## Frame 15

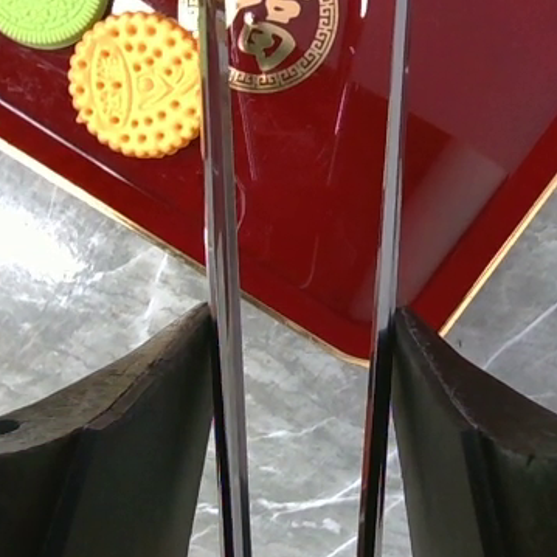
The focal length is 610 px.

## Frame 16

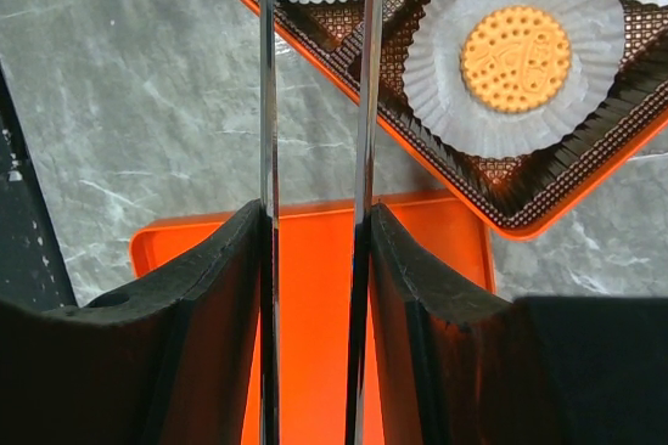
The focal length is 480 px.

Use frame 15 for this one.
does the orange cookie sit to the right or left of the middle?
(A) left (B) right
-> (A) left
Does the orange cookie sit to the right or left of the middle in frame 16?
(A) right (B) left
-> (A) right
